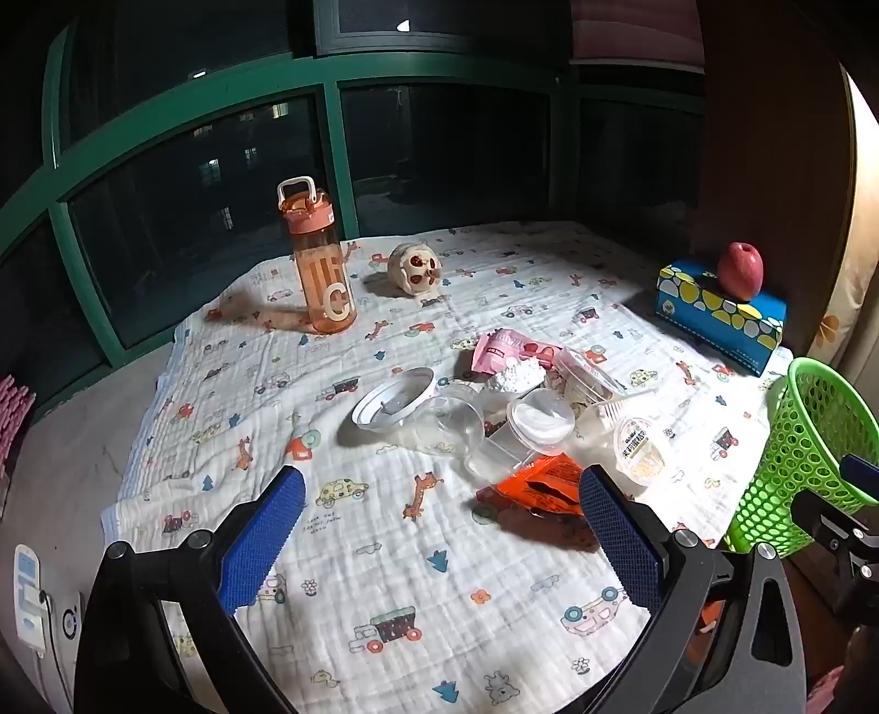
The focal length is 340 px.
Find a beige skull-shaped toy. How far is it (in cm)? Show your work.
Pixel: (413, 266)
Edge pixels: (414, 243), (414, 295)
Size in pixels = 295 - 243 = 52 px
True size ≈ 8.6 cm
Depth = focal length × true size / size in pixels = 340 × 8.6 / 52 = 56.2 cm
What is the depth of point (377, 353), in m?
0.447
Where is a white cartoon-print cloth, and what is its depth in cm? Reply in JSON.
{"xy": [459, 603], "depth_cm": 20.5}
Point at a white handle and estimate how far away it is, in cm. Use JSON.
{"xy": [312, 191], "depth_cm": 35.5}
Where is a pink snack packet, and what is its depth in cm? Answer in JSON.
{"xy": [499, 345], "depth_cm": 39.3}
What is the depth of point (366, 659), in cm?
17.1
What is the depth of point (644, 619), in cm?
16.5
